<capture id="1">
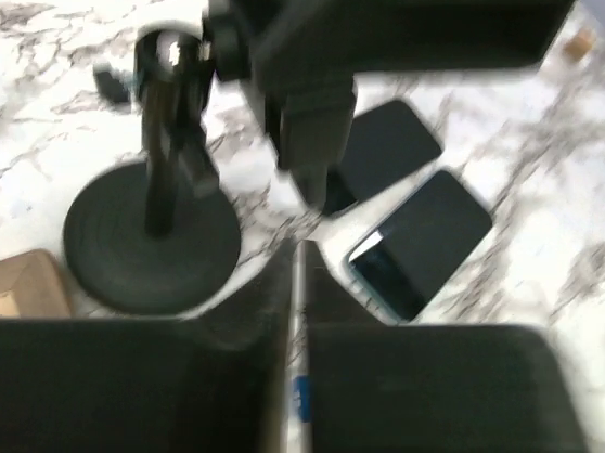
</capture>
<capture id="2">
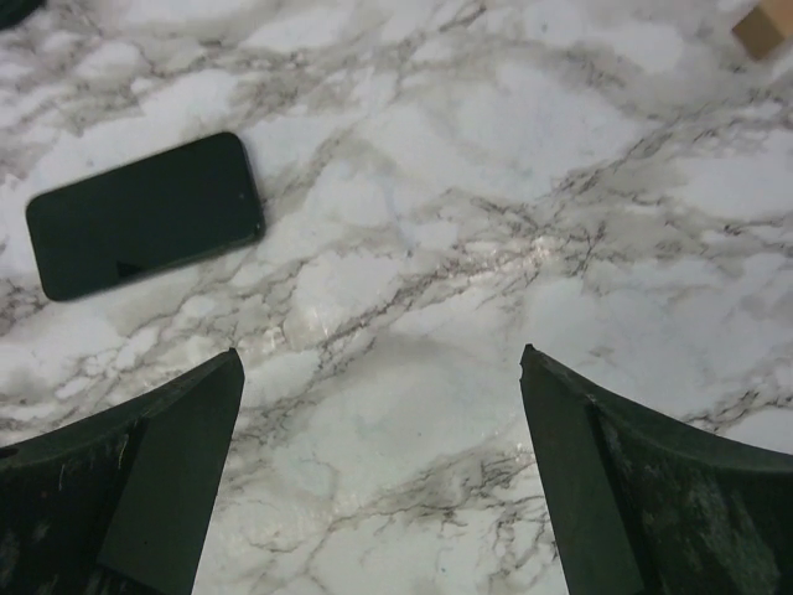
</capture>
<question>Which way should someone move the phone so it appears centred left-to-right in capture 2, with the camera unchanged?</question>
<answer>right</answer>
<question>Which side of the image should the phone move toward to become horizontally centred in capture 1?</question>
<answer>left</answer>
